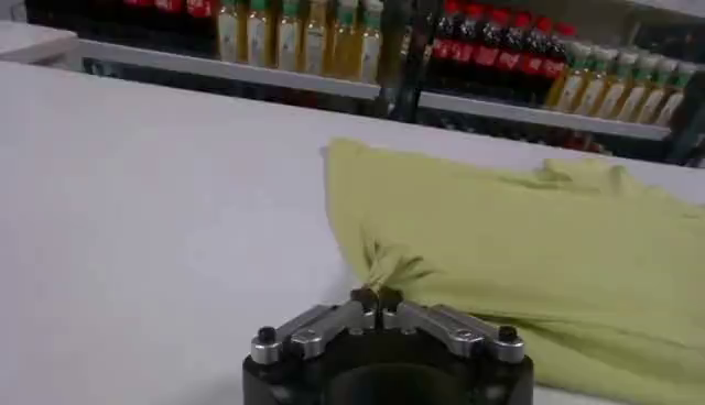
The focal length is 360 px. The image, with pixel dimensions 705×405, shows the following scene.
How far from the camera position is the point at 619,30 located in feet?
3.49

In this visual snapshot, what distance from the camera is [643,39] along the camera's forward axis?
1.08 m

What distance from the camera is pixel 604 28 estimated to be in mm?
1049

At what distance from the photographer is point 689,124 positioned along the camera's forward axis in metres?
1.11

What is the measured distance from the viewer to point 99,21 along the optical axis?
839 millimetres
